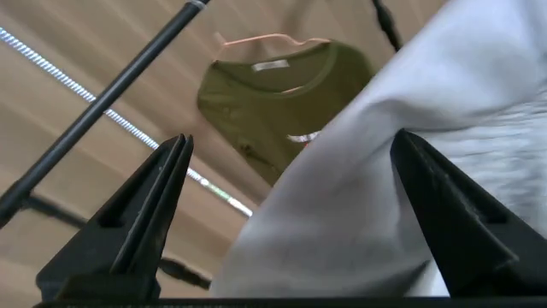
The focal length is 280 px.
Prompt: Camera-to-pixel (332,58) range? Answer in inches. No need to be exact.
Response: 16 inches

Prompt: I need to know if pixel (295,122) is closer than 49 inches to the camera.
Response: yes

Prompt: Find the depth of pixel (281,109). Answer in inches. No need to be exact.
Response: 21 inches

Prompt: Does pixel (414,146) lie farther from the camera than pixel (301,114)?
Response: no

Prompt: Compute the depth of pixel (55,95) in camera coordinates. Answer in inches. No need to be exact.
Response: 22 inches

